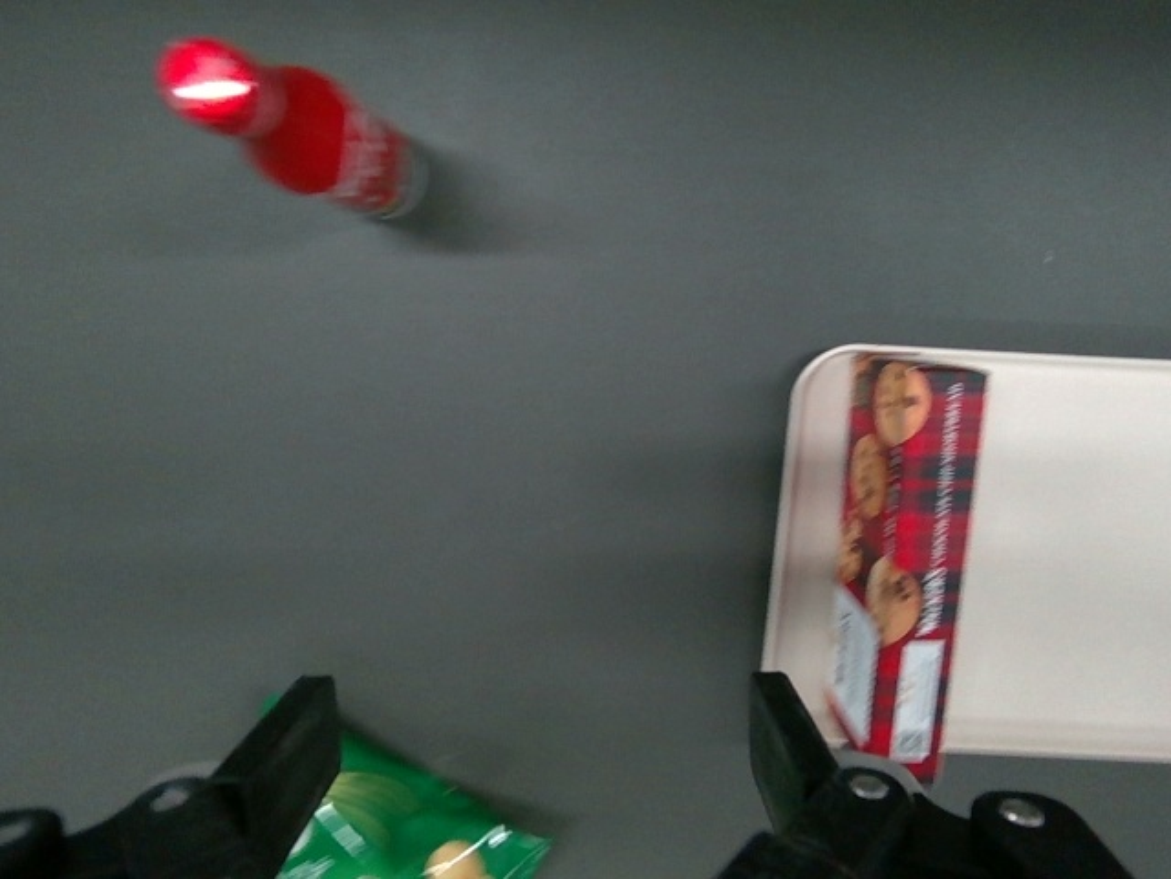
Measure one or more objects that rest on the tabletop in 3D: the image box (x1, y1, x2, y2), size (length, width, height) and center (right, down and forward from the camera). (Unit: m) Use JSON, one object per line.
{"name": "red bottle", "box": [157, 38, 426, 218], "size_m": [0.067, 0.050, 0.137], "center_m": [-0.126, -0.140, 0.335]}

